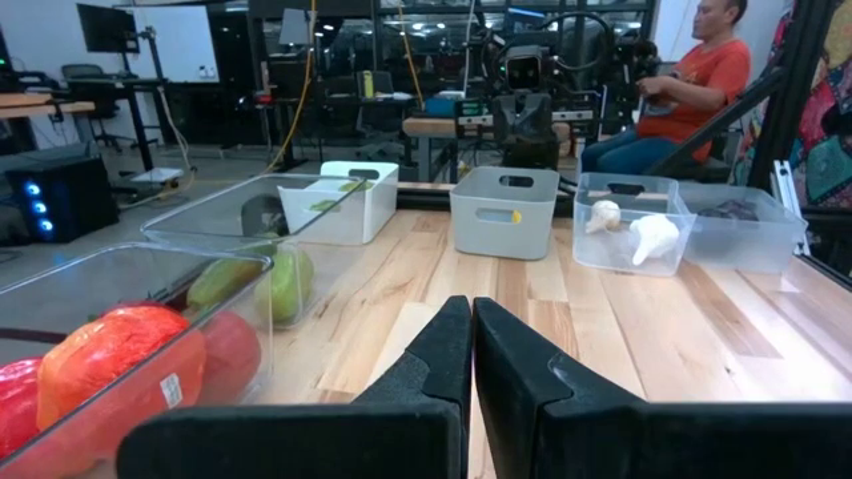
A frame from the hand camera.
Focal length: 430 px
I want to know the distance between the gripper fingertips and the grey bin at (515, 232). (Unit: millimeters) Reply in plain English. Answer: Around 439 mm, I'd say.
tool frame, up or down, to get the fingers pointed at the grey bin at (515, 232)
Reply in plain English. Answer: Shift down.
